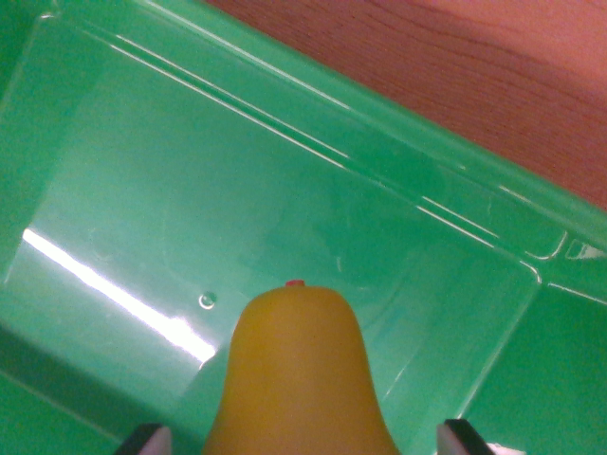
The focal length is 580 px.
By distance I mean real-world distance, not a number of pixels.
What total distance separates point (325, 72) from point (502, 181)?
0.247 ft

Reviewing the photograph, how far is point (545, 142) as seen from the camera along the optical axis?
0.333m

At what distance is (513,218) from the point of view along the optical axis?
0.333 m

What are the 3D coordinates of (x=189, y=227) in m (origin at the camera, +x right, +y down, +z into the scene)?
(-0.075, -0.004, 0.366)

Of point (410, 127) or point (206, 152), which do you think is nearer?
point (410, 127)

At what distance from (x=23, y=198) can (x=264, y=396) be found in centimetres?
31.2

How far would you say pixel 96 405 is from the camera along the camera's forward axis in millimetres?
388

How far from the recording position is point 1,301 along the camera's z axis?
388 millimetres

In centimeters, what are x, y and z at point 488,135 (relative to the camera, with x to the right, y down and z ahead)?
(10.5, -5.7, 33.7)

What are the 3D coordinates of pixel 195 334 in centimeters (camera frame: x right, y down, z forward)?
(-7.2, 6.4, 37.4)

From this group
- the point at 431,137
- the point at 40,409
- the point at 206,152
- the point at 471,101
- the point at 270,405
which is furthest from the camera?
the point at 40,409

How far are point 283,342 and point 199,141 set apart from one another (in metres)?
0.250

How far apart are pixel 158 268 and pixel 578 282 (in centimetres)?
24.5

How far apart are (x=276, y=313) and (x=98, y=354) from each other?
0.286 metres

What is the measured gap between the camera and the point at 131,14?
0.343 m

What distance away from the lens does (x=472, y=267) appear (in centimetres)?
34.5

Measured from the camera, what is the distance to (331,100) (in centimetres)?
21.5

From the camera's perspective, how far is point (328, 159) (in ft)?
1.147

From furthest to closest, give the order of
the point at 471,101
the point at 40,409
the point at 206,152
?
the point at 40,409 → the point at 206,152 → the point at 471,101

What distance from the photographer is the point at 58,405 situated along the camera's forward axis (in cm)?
39.2

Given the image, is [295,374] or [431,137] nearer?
[295,374]

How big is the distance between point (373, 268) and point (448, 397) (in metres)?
0.091

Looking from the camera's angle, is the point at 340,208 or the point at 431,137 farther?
the point at 340,208
